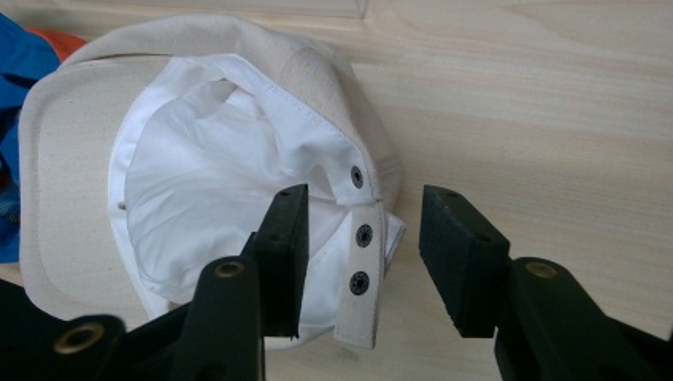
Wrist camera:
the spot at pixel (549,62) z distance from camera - 199 millimetres
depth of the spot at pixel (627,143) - 185 millimetres
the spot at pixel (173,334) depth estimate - 64 millimetres
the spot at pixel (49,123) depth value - 236 millimetres
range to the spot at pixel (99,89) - 224 millimetres
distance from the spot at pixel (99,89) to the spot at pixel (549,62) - 280 millimetres
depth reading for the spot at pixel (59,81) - 219 millimetres
